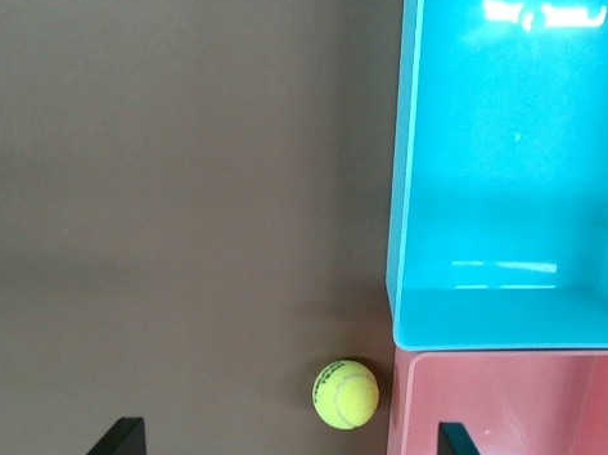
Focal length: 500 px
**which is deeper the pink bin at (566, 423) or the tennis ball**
The pink bin.

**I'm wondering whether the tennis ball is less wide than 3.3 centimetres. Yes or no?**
No.

